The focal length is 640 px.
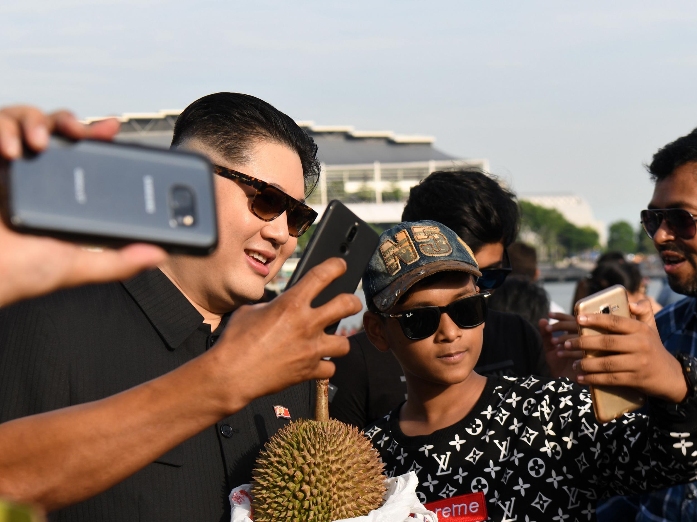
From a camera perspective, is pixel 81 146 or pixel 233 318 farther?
pixel 233 318

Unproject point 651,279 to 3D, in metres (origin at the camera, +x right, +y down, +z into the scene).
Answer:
(31.70, 1.93, 67.44)

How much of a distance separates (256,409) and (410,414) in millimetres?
756

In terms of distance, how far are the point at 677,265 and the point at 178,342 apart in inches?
121

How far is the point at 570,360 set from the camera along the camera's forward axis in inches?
135

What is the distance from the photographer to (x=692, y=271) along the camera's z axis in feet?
12.6

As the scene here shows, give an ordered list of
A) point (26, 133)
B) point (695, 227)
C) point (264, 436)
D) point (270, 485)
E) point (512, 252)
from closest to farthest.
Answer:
point (26, 133), point (270, 485), point (264, 436), point (695, 227), point (512, 252)

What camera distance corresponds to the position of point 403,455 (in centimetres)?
256

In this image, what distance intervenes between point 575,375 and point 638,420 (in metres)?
1.15

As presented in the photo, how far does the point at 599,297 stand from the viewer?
198cm

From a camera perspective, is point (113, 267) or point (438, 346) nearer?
point (113, 267)

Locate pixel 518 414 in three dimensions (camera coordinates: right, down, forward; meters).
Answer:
(0.67, 0.60, 2.53)

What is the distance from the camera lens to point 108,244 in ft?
3.77

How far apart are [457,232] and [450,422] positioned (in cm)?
148

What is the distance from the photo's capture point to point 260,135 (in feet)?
8.80

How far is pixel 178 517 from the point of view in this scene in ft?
6.48

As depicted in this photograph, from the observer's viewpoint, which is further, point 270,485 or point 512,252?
point 512,252

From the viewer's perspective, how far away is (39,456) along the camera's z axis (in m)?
1.41

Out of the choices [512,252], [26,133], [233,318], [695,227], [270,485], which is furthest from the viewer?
[512,252]

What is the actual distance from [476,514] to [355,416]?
1.08m

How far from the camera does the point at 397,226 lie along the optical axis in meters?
2.75

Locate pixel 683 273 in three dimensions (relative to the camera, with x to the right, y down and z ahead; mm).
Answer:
(2008, 75, 3859)

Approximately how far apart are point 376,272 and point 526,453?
91 centimetres
